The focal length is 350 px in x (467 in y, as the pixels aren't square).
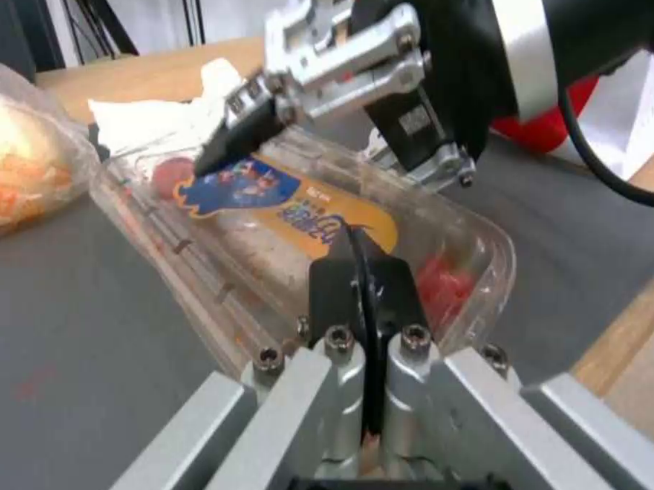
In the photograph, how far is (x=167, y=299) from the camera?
173mm

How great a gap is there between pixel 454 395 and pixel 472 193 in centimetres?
17.7

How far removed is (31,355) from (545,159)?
32.9 cm

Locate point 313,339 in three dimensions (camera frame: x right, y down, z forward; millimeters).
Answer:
(-4, 20, 97)

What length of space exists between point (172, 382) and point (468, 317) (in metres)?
0.132

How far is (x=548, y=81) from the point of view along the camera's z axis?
4.49 inches

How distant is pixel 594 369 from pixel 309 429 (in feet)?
0.442

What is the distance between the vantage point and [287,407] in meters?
0.073

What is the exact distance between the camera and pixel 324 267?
12.3cm

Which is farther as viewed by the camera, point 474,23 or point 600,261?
point 600,261

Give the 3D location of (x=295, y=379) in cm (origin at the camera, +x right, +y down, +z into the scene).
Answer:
(-0.7, 2.3, 7.9)

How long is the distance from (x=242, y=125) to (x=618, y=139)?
24.5 centimetres

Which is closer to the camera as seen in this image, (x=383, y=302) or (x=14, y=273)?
(x=383, y=302)

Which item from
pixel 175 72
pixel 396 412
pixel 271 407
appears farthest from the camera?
pixel 175 72

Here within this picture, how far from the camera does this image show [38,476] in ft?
0.381

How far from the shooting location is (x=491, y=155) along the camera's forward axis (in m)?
0.272

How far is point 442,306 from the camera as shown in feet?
0.556

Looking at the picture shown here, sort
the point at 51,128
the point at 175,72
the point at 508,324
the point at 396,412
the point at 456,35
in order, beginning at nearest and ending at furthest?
1. the point at 396,412
2. the point at 456,35
3. the point at 508,324
4. the point at 51,128
5. the point at 175,72

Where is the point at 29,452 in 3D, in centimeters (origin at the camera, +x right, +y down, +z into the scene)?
(-10.7, 5.6, 12.2)

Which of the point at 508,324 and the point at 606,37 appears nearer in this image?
the point at 606,37

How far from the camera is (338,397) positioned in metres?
0.089

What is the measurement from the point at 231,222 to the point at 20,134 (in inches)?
5.50

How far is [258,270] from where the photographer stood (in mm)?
188
